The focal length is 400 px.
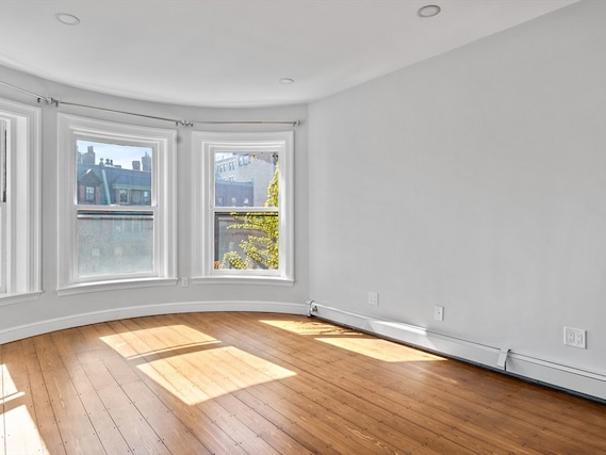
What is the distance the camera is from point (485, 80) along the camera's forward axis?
3.10 m

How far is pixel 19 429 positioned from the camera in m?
2.10

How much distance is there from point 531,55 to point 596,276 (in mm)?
1535

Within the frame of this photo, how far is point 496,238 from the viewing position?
3.05 m

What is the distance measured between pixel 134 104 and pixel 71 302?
7.35ft

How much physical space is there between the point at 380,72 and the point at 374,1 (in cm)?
129

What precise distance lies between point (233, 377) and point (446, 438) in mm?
1442

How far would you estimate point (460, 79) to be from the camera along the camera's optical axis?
326 centimetres

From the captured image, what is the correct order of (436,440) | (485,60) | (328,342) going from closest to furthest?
(436,440) < (485,60) < (328,342)

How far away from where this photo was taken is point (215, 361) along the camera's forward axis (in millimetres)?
3163

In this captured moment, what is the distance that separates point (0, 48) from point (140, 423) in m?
3.09

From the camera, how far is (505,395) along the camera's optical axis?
2624mm

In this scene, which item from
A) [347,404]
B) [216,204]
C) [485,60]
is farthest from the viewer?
[216,204]

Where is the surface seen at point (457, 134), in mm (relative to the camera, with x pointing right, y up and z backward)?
(1242, 747, -3288)

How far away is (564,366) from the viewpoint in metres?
2.68

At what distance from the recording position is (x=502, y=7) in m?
2.67

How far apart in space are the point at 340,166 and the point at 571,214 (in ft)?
7.24

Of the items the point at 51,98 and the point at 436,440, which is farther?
the point at 51,98

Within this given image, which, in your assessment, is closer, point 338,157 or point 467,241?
point 467,241

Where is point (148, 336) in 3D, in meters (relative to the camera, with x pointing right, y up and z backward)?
(-1.48, -1.04, -3.83)

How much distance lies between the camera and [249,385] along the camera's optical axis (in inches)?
107

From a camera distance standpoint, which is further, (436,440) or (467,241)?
(467,241)

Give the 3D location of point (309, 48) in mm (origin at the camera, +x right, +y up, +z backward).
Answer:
(49, 1433, -3235)
